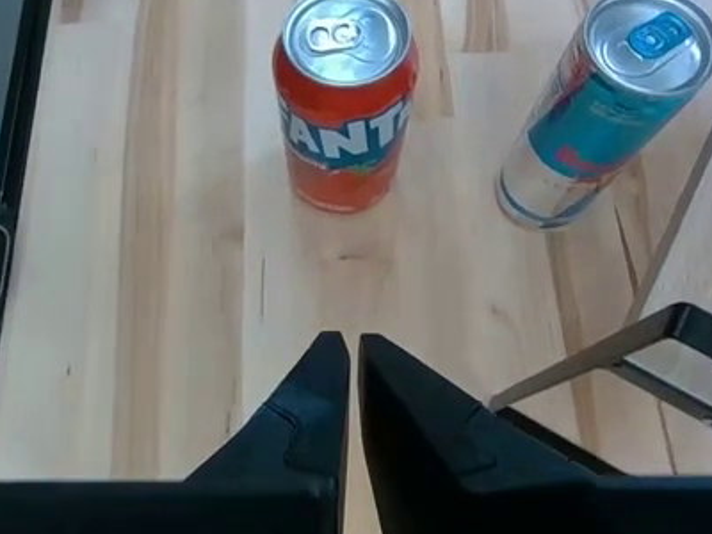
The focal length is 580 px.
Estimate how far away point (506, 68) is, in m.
0.379
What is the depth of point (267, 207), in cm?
35.3
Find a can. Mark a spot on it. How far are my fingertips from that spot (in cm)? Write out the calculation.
Where the fingertips would meet: pixel (364, 362), depth ≈ 10.9 cm
Can: pixel (344, 54), depth ≈ 24.2 cm
Forward = object depth - fingertip depth = 24.2 - 10.9 = 13.3 cm
Right of the fingertips ≈ 0.5 cm
Down from the fingertips ≈ -10.6 cm
Distance = sqrt(forward^2 + right^2 + down^2) = sqrt(13.3^2 + 0.5^2 + (-10.6)^2) = 17.0 cm
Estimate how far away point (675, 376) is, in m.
0.169
